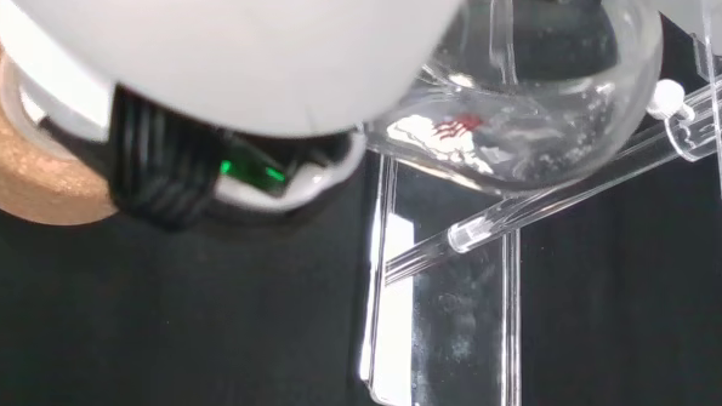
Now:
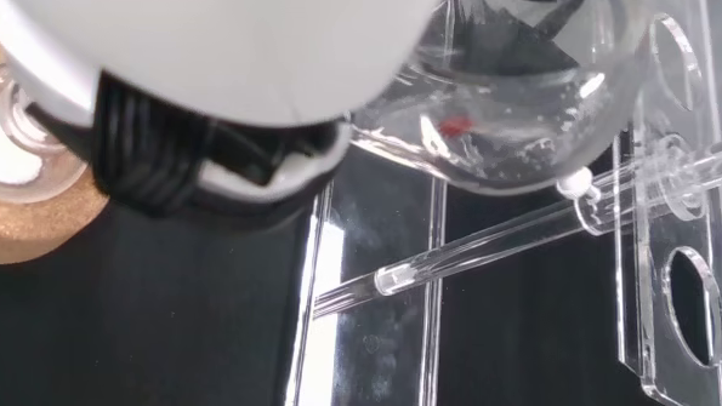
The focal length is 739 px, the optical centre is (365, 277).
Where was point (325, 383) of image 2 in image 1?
[406, 346]
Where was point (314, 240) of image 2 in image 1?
[383, 199]
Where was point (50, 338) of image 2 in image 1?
[120, 300]
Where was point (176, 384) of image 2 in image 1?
[249, 346]
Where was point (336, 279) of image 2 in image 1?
[409, 242]
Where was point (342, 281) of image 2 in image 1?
[415, 243]
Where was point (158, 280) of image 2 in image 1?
[225, 241]
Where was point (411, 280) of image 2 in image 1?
[487, 234]
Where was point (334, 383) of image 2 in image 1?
[412, 343]
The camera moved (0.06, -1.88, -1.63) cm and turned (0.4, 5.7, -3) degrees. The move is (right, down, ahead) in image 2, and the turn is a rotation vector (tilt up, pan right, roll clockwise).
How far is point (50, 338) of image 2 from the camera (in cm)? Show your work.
In image 1: (120, 300)
Lens distortion: small
Without the rotation = (120, 300) rotated by (-0.4, -5.7, 3) degrees = (34, 291)
Parallax in y = 291 - 338 = -47 px
Pixels from centre = 291 - 277 = 14 px
Depth = (focal length * move down - pixels from centre * move ahead) / parallax = (739 * (-1.88) - 14 * (-1.63)) / (-47) = (-1389.32 - (-22.82)) / (-47) = -1366.5 / (-47) = 29.1 cm
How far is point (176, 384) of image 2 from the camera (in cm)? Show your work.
In image 1: (249, 346)
Lens distortion: small
Without the rotation = (249, 346) rotated by (-0.4, -5.7, 3) degrees = (168, 344)
Parallax in y = 344 - 384 = -40 px
Pixels from centre = 344 - 277 = 67 px
Depth = (focal length * move down - pixels from centre * move ahead) / parallax = (739 * (-1.88) - 67 * (-1.63)) / (-40) = (-1389.32 - (-109.21)) / (-40) = -1280.11 / (-40) = 32.0 cm
